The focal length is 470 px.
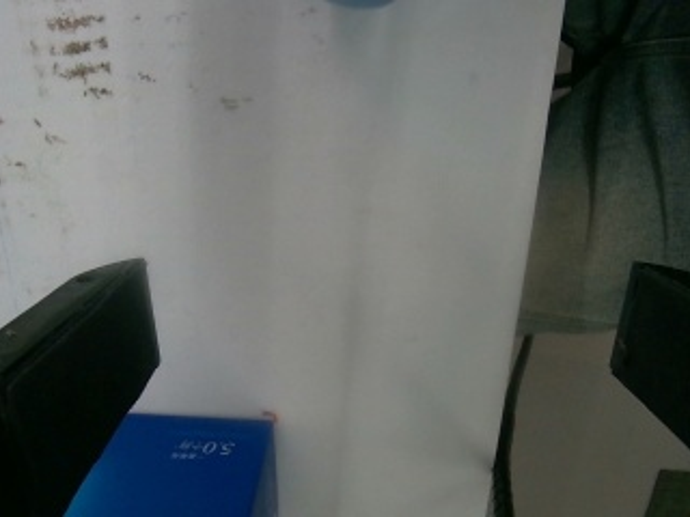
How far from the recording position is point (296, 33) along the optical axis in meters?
0.228

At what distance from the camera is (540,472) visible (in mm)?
1148

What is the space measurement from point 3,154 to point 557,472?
128.2 centimetres

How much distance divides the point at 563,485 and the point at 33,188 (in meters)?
1.299

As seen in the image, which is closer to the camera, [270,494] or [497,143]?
[497,143]

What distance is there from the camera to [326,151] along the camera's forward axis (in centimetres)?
24.5

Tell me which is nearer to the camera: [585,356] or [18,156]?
[18,156]

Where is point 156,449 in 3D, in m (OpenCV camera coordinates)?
(-0.109, 0.110, 0.267)

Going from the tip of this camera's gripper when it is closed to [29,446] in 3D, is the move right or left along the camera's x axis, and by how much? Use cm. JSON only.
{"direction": "left", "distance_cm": 4.9}

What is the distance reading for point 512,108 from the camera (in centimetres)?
23.8

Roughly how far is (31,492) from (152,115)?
8.52 inches

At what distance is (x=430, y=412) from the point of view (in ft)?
0.962

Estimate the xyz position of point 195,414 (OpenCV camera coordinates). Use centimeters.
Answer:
(-9.6, 10.0, 29.6)

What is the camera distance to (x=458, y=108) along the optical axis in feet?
0.783

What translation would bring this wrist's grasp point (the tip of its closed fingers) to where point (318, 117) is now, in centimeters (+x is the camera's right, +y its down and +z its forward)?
(-2.1, -8.0, 12.7)

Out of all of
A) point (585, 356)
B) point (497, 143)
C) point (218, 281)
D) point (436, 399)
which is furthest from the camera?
point (585, 356)

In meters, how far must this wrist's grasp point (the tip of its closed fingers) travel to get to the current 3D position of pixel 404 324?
0.166

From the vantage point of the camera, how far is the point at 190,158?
0.810 feet

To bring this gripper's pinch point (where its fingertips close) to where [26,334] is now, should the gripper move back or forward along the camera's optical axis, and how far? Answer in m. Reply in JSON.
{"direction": "back", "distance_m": 0.048}

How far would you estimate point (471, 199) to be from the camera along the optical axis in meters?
0.252

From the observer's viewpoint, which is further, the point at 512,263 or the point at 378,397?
the point at 378,397

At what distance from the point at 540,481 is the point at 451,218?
1.147 meters

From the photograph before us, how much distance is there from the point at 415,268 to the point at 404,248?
0.013 meters

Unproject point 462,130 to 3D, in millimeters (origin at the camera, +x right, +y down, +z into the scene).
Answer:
(60, -66, 242)

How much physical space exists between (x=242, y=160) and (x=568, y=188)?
0.871ft

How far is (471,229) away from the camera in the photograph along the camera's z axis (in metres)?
0.257

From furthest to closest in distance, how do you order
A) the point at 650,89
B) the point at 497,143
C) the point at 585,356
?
the point at 585,356 → the point at 650,89 → the point at 497,143
